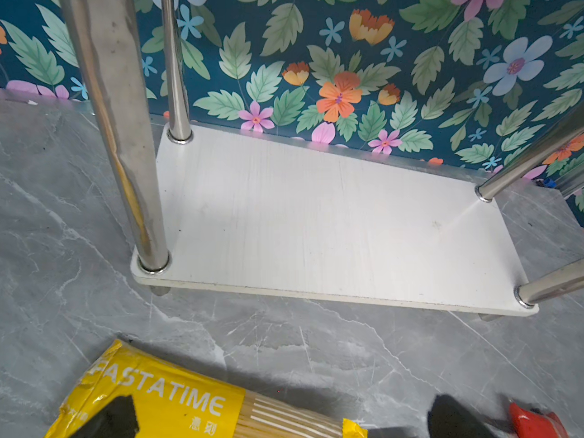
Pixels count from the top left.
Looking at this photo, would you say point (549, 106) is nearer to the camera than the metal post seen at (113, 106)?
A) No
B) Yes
A
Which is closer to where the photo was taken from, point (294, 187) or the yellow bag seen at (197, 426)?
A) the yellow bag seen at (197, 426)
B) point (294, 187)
A
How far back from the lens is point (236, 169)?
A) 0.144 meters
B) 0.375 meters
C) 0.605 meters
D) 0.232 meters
B
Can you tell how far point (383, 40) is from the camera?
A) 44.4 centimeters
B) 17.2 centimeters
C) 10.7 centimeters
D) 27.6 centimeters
A
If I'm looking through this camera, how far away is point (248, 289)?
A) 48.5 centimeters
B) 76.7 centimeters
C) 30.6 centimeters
C
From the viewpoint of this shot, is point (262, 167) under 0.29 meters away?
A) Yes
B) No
B
